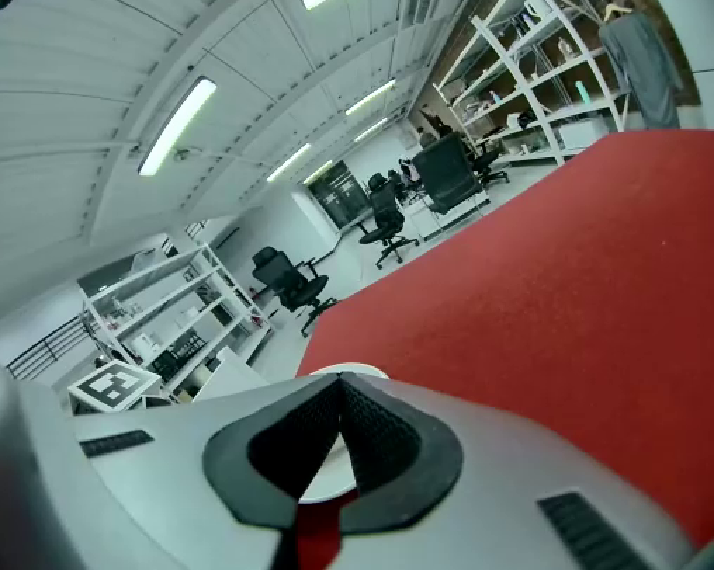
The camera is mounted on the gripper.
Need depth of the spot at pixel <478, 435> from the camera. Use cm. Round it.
around 5 cm
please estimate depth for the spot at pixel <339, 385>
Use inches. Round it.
around 4 in
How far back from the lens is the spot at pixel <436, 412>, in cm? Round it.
around 7 cm
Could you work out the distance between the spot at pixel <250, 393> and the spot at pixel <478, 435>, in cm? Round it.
around 9 cm
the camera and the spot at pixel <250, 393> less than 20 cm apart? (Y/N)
Y
